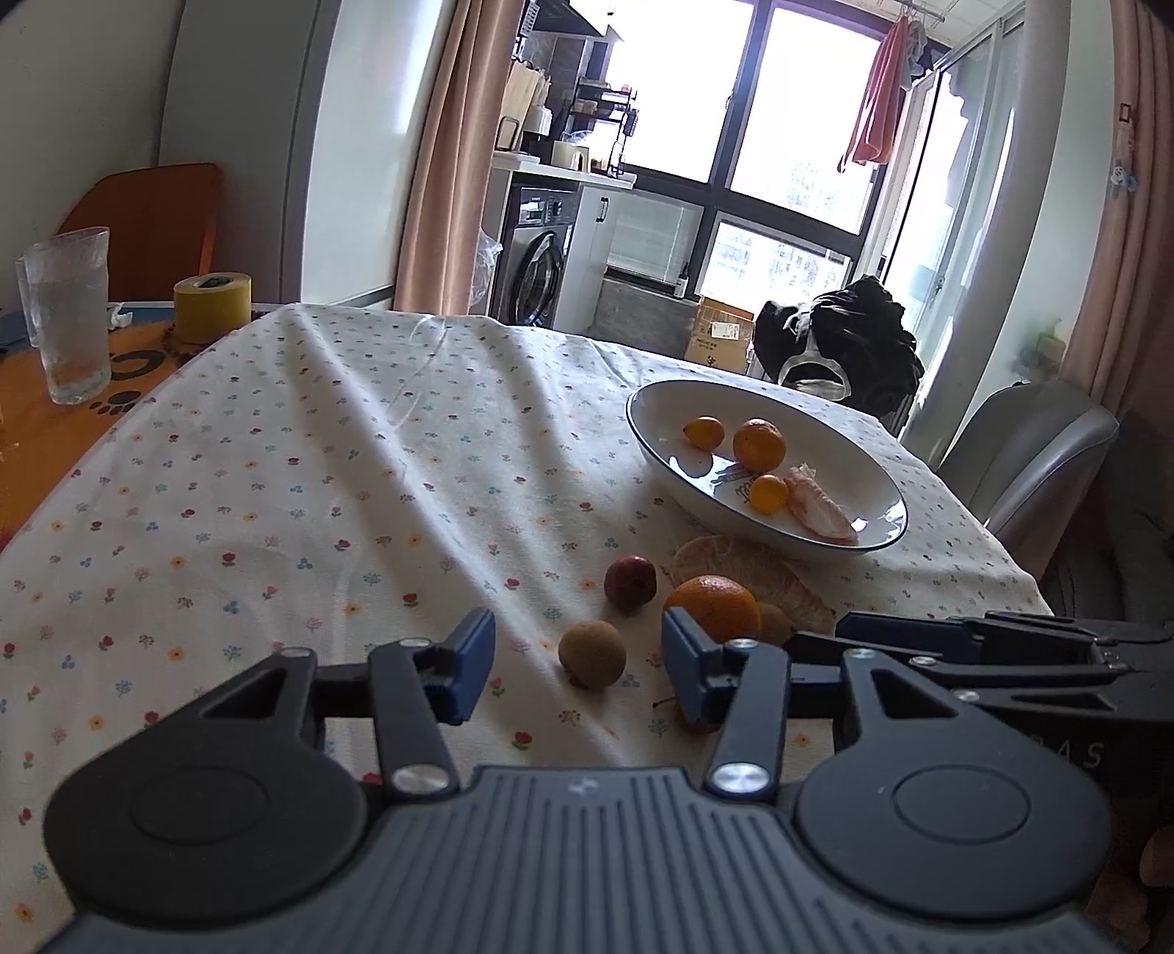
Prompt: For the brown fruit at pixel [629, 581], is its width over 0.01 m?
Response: Yes.

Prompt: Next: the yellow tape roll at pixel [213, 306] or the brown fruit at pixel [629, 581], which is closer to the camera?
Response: brown fruit

